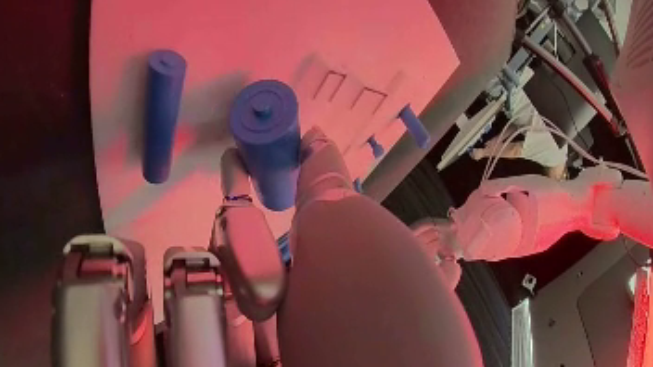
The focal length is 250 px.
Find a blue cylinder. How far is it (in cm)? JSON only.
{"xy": [166, 69], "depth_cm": 7.2}
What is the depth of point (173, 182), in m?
0.138
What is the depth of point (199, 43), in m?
0.088
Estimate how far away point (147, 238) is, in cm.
15.9
